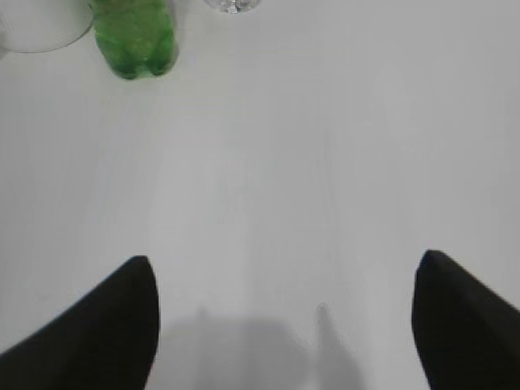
Left or right: where is the green bottle at (133, 21) relative to the jaws?
Answer:
left
As viewed from the wrist camera, by how much is the white mug above or below the gripper's line?
Answer:
0.044 m up
What distance along the pointing axis separates the jaws from the green bottle at (133, 21)?
Answer:
0.269 m
Is the white mug right of the gripper or left of it?
Answer:
left
Tell me the up/down offset of the green bottle at (133, 21) relative to the end effector's line of sight in the wrist image.
Answer:
0.037 m up
